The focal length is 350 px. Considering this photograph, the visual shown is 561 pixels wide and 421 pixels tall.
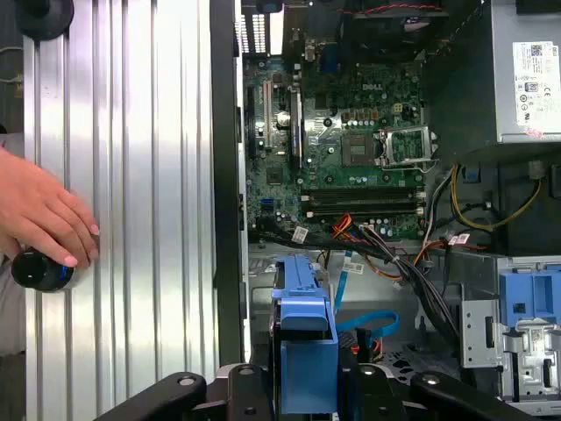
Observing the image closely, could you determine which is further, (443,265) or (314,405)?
(443,265)

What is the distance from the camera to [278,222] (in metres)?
0.448

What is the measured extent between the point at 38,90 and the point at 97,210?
0.604ft

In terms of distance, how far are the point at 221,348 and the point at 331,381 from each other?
0.610ft

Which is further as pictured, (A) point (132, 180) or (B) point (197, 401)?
(A) point (132, 180)

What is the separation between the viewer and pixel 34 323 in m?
0.461

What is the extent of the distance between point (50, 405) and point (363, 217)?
48.5 centimetres

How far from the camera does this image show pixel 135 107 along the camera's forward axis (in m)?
0.471

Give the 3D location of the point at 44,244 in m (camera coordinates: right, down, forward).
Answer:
(-0.272, 0.035, 0.401)

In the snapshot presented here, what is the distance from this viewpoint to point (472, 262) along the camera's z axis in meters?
0.348

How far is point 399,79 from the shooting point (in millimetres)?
458

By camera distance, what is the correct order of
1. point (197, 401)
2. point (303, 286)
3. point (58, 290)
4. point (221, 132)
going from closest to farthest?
point (197, 401), point (303, 286), point (221, 132), point (58, 290)

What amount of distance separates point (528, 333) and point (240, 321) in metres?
0.257

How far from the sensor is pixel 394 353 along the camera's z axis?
0.454 metres

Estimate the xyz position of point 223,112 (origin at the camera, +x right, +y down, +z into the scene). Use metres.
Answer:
(-0.046, -0.087, 0.297)

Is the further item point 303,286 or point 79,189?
point 79,189

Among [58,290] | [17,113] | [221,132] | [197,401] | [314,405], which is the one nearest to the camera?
[197,401]

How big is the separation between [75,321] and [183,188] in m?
0.231

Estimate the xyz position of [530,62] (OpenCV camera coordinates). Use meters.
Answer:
(0.235, -0.141, 0.320)

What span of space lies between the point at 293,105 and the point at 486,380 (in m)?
0.335

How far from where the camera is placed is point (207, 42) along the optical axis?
1.558ft

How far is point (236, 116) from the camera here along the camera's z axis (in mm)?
298

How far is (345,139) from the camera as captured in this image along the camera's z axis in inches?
17.87
